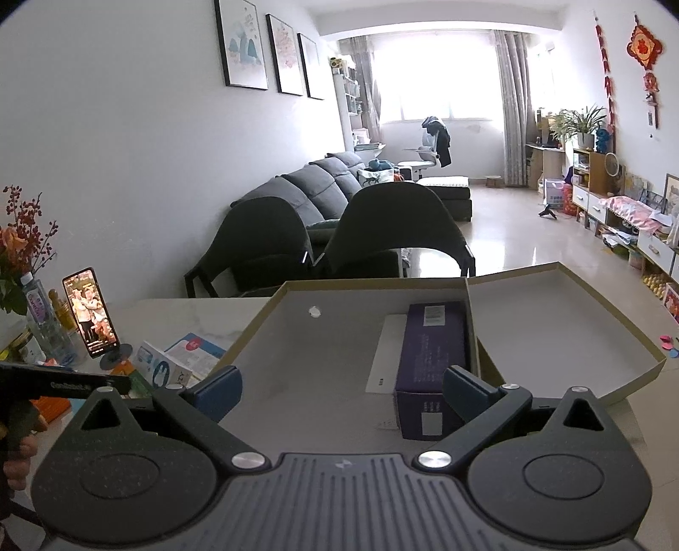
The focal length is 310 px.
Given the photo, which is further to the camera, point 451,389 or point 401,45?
point 401,45

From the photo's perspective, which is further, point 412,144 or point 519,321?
point 412,144

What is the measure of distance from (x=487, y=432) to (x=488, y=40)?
198.23 inches

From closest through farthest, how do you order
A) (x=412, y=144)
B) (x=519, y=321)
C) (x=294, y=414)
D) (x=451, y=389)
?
(x=451, y=389) < (x=294, y=414) < (x=519, y=321) < (x=412, y=144)

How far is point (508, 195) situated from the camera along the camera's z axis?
3.565m

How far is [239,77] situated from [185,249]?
104.9 centimetres

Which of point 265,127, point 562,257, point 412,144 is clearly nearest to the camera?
point 265,127

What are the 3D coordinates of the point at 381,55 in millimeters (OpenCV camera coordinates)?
(539, -3359, 3523)

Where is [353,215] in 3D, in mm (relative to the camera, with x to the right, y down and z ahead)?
(37, -280, 1109)

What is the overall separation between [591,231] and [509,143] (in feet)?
6.442

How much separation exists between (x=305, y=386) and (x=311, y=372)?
25 mm

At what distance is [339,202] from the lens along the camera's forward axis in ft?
7.302

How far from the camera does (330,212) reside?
2087 millimetres

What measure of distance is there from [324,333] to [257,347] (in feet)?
0.363

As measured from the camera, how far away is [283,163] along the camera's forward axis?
6.678 ft

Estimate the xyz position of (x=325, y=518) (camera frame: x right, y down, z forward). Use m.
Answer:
(-0.003, 0.035, 0.041)

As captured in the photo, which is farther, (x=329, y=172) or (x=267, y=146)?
(x=329, y=172)

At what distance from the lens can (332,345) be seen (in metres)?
0.455

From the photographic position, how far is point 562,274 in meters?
0.480

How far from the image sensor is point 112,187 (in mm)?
787

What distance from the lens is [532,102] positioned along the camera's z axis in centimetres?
328.6

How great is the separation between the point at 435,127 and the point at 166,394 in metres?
4.280

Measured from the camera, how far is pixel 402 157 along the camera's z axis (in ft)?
13.553
